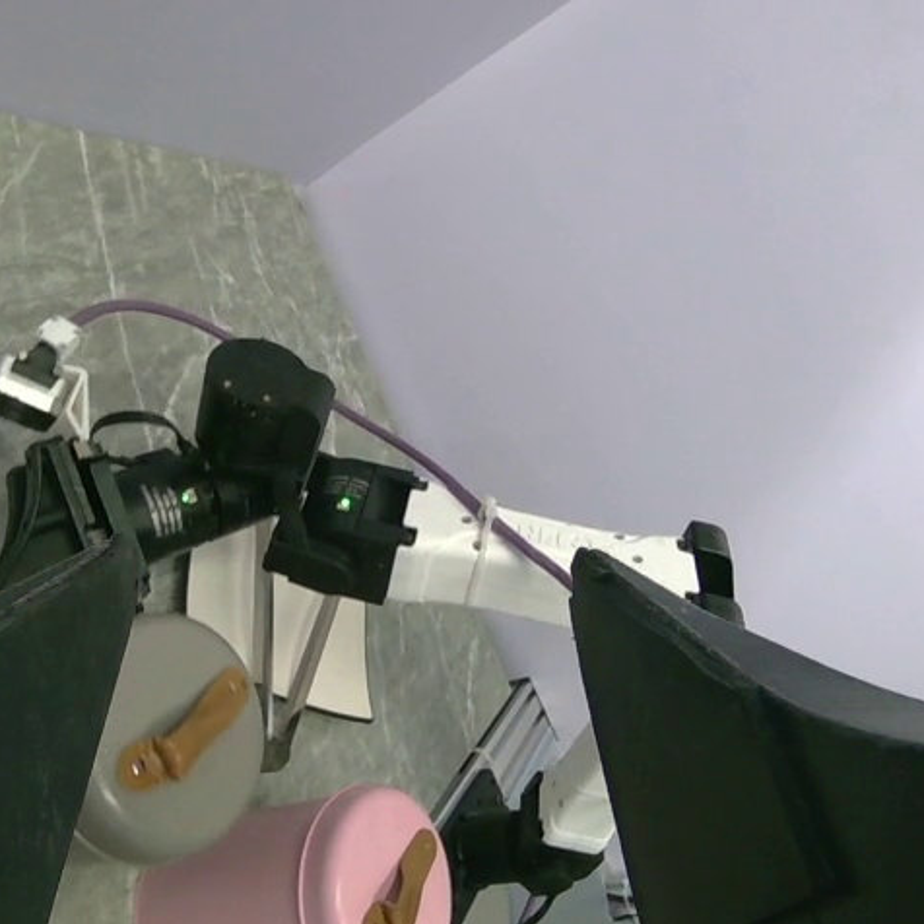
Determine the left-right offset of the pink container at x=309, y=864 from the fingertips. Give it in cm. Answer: Something like 3.2 cm left.
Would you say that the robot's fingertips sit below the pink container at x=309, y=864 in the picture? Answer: No.
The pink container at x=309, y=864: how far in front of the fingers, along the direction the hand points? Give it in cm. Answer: Still 1.0 cm.
